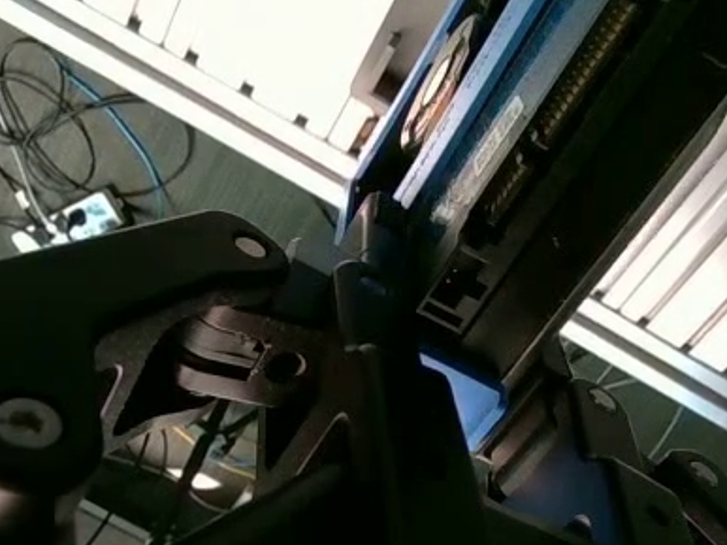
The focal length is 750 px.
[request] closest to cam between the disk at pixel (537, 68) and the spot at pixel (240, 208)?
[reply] disk at pixel (537, 68)
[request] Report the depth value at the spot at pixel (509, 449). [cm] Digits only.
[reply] 12.8
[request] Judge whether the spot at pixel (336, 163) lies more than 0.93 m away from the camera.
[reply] No
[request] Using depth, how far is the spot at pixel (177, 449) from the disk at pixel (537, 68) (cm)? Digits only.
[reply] 172.1
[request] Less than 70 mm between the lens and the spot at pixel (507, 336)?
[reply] No
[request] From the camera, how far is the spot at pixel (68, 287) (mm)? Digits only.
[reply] 87
